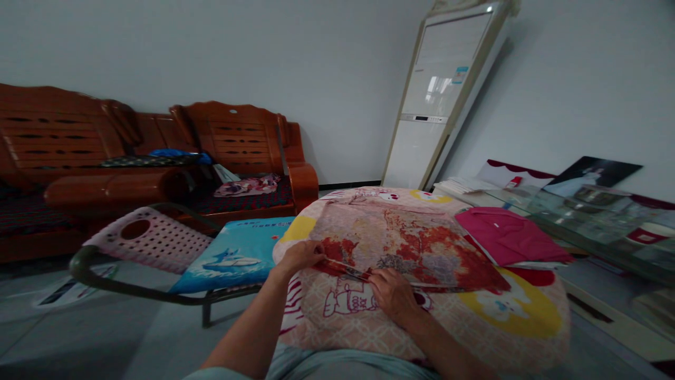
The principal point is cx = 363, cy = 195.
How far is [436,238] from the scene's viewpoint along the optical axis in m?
0.571

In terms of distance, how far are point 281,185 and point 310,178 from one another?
1.115 feet

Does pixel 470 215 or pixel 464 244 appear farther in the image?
pixel 470 215

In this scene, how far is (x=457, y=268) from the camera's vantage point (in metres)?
0.463

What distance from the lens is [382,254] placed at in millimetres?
485

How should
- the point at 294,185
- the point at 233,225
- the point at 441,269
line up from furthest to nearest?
the point at 294,185 → the point at 233,225 → the point at 441,269

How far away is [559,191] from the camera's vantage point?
102.2cm

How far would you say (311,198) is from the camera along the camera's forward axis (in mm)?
1020

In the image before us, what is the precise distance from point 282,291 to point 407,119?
5.274 feet

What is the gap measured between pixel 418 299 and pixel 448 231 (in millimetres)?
336

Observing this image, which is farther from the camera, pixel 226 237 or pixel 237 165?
pixel 237 165

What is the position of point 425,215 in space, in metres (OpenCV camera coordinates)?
(0.266, 0.115, 0.707)

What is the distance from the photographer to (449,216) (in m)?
0.711

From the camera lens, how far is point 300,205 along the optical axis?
1001mm

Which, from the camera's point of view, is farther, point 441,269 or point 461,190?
point 461,190

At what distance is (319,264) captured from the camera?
0.431m

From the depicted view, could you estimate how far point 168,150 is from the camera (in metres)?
1.015

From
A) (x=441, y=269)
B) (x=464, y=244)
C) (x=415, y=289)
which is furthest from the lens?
(x=464, y=244)

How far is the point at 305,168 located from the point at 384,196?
20.18 inches

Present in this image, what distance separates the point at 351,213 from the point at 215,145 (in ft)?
3.824

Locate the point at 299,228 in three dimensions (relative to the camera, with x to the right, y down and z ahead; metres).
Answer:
(-0.214, 0.150, 0.564)

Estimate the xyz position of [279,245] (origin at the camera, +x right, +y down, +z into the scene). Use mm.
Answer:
(-270, 215, 539)

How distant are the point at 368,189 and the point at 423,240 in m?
0.468
